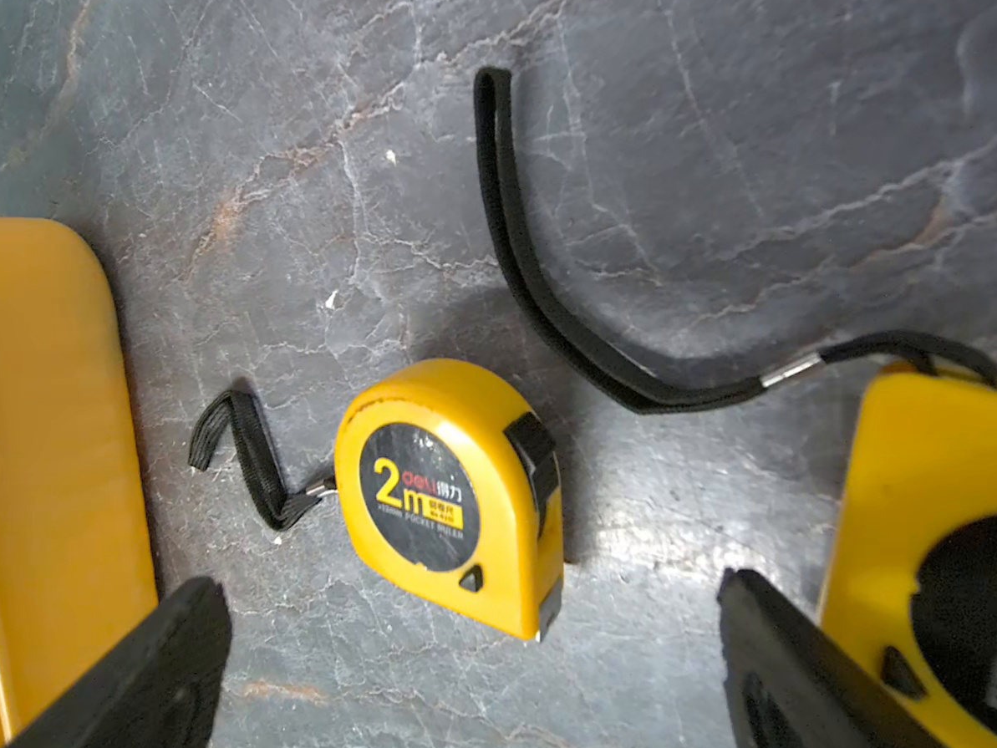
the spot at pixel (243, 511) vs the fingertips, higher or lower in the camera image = Higher.
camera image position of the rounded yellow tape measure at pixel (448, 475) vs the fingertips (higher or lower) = Higher.
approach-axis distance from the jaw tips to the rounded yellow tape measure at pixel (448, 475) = 0.036 meters.
